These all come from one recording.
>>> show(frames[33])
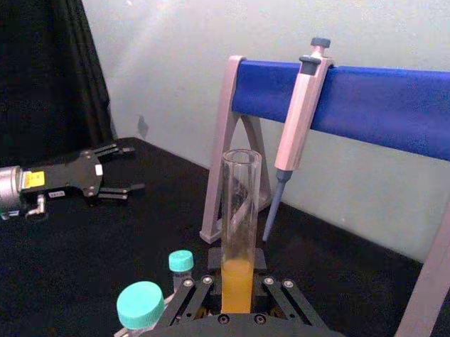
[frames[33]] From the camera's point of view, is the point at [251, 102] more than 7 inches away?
Yes
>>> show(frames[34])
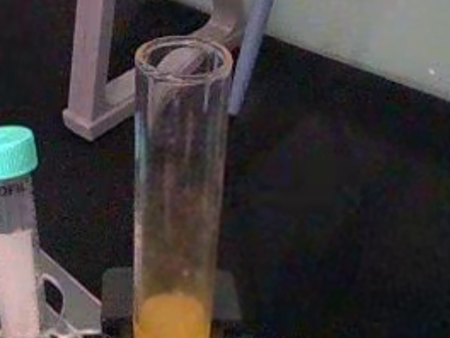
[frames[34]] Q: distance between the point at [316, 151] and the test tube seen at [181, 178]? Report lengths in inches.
11.3 inches or so.
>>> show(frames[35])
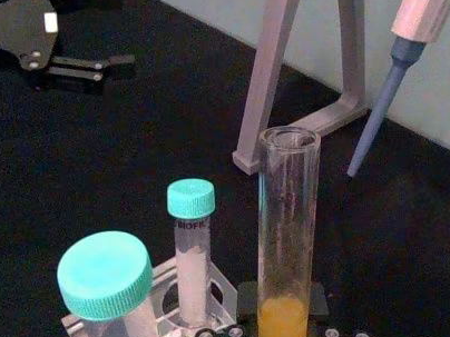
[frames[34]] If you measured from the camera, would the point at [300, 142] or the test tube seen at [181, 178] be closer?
The test tube seen at [181, 178] is the nearer one.
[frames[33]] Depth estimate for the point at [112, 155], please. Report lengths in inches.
The camera is 16.6 inches from the point at [112, 155].
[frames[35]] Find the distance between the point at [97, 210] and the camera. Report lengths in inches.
It's about 14.3 inches away.
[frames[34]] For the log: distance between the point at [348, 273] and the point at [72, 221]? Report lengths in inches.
It's about 5.5 inches.
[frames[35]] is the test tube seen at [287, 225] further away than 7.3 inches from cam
No
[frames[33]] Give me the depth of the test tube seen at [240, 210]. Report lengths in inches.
Roughly 4.7 inches from the viewpoint.
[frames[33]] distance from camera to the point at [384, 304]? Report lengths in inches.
About 13.1 inches.
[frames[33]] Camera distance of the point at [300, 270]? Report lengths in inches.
Looks like 15.2 inches.
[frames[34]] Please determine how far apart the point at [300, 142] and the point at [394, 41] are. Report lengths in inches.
Looks like 4.0 inches.
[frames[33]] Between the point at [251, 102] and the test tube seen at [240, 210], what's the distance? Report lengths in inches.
I'd say 10.3 inches.
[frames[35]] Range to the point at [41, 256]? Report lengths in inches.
Estimated at 12.9 inches.
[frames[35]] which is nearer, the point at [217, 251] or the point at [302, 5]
Should be the point at [217, 251].
